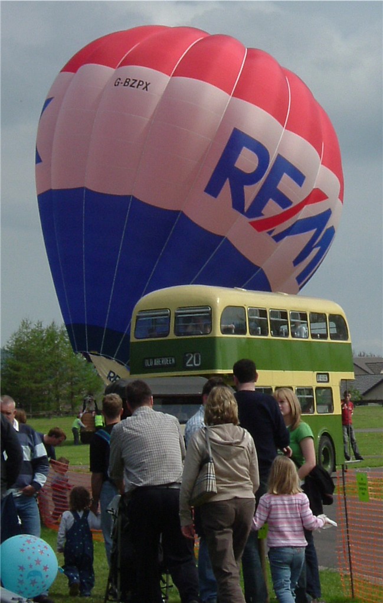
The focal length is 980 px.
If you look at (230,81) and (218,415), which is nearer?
(218,415)

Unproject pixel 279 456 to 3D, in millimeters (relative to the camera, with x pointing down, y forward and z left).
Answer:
(1256, 7977, -714)

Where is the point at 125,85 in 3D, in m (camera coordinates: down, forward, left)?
(-6.10, 27.83, 1.87)

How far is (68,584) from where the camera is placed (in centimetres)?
981

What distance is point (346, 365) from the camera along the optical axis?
25.1m

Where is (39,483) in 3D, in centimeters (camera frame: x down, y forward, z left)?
(173, 938, 145)

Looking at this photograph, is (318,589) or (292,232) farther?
(292,232)

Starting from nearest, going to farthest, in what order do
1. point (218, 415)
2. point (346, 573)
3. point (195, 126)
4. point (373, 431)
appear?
point (218, 415)
point (346, 573)
point (195, 126)
point (373, 431)

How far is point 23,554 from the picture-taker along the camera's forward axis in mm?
8289

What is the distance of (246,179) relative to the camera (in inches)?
1080

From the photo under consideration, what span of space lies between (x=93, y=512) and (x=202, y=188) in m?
18.3

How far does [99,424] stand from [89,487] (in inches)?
485

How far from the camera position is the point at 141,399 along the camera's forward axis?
309 inches

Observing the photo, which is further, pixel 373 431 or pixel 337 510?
pixel 373 431

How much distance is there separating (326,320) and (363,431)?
62.2 ft

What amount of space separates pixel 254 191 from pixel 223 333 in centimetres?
746

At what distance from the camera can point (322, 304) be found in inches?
969

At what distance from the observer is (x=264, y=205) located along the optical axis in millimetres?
27953

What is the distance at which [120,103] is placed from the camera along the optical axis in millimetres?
27625

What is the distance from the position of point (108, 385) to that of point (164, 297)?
264 cm

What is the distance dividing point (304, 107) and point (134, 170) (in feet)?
19.2

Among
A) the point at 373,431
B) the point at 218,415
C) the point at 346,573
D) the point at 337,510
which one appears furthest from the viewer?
the point at 373,431

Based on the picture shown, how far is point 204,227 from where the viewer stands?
2723 cm
